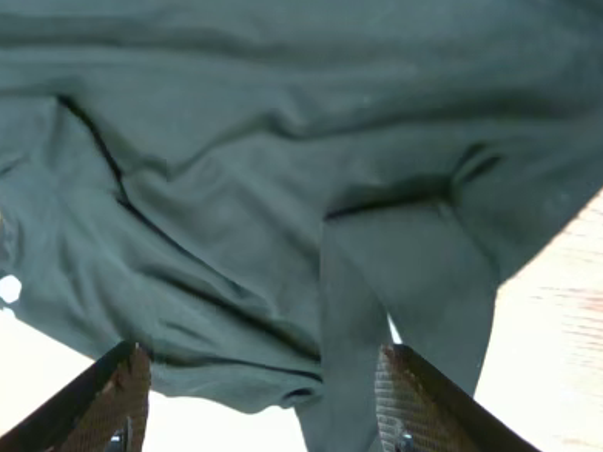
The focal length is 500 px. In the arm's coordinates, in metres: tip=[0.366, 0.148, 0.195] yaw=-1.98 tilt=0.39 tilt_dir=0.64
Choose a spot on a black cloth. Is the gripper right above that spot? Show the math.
Black cloth: pixel (287, 105)
Going straight down, the gripper lands at: (384, 166)
Offset right in the image ≈ -0.056 m
Offset up in the image ≈ 0.032 m
Image right, in the arm's axes = (cos(yaw), sin(yaw)) = (cos(-1.98), sin(-1.98)) = (-0.398, -0.917)
Image up, in the arm's axes = (-sin(yaw), cos(yaw)) = (0.917, -0.398)
Move = offset right × image right + offset up × image up = -0.056 × (-0.398, -0.917) + 0.032 × (0.917, -0.398) = (0.052, 0.039) m
Goal = tip + move = (0.366, 0.148) + (0.052, 0.039) = (0.418, 0.187) m
Length of the move = √(0.052² + 0.039²) = 0.065 m
Lined up (within 0.02 m)? 0.065 ≥ 0.02, so no
